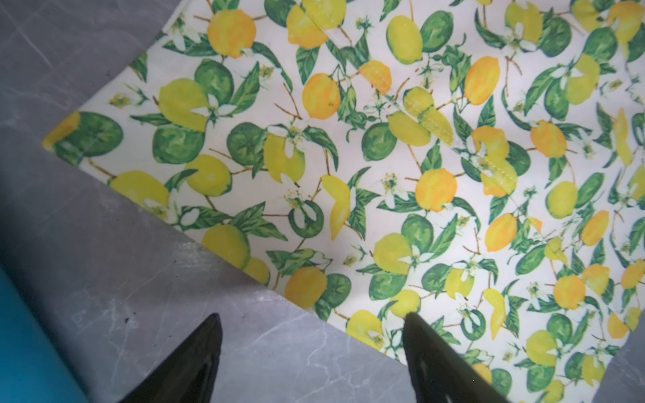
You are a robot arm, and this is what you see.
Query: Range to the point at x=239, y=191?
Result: Looks like 12.1 centimeters.
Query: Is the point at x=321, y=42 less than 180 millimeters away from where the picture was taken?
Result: yep
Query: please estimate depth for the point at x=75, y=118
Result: It's roughly 10.9 centimeters from the lens.
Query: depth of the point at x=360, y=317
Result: About 13.9 centimeters.
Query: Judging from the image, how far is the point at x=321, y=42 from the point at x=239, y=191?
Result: It's about 8.8 centimeters.
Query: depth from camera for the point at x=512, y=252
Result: The depth is 14.8 centimeters.
